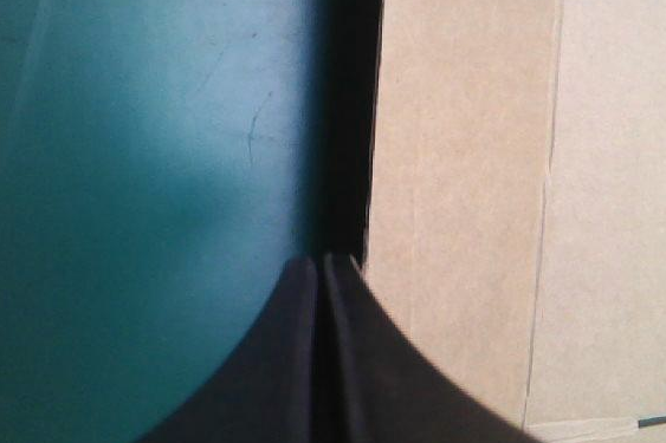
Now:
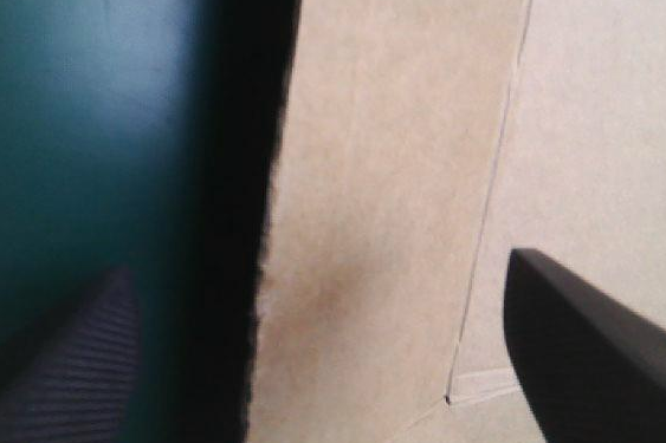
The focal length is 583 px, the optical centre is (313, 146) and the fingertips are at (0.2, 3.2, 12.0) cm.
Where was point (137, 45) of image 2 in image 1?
[271, 184]
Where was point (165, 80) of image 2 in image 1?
[289, 205]
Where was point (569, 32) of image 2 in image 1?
[592, 141]
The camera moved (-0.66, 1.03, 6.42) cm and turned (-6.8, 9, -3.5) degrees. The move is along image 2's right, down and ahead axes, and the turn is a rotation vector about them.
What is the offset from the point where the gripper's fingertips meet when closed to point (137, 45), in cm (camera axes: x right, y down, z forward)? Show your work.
Same point in image 1: (271, 184)
Lens distortion: small
Corrected for the turn = (271, 184) rotated by (6.8, -9, 3.5) degrees = (177, 109)
Disparity in y = 109 - 45 = 64 px
Pixels from centre = 109 - 146 = -37 px
Depth = (focal length · move down - pixels from centre · move ahead) / disparity = (583 · 1.03 - (-37) · 6.42) / 64 = (600.49 - (-237.54)) / 64 = 838.03 / 64 = 13.1 cm
Right of the camera = (x - centre x) · depth / focal length = (137 - 313) · 13.1 / 583 = -4.0 cm
Down from the camera = (y - centre y) · depth / focal length = (45 - 146) · 13.1 / 583 = -2.3 cm
Offset = (right, down, depth) - fingertips = (-4.0, -2.3, 13.1) - (0.2, 3.2, 12.0) = (-4.2, -5.5, 1.1) cm
Between the fingers? no
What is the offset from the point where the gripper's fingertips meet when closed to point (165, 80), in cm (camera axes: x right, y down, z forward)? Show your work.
Same point in image 1: (289, 205)
Lens distortion: small
Corrected for the turn = (289, 205) rotated by (6.8, -9, 3.5) degrees = (195, 132)
Disparity in y = 132 - 80 = 52 px
Pixels from centre = 132 - 146 = -14 px
Depth = (focal length · move down - pixels from centre · move ahead) / disparity = (583 · 1.03 - (-14) · 6.42) / 52 = (600.49 - (-89.88)) / 52 = 690.37 / 52 = 13.3 cm
Right of the camera = (x - centre x) · depth / focal length = (165 - 313) · 13.3 / 583 = -3.4 cm
Down from the camera = (y - centre y) · depth / focal length = (80 - 146) · 13.3 / 583 = -1.5 cm
Offset = (right, down, depth) - fingertips = (-3.4, -1.5, 13.3) - (0.2, 3.2, 12.0) = (-3.6, -4.7, 1.3) cm
Between the fingers? no
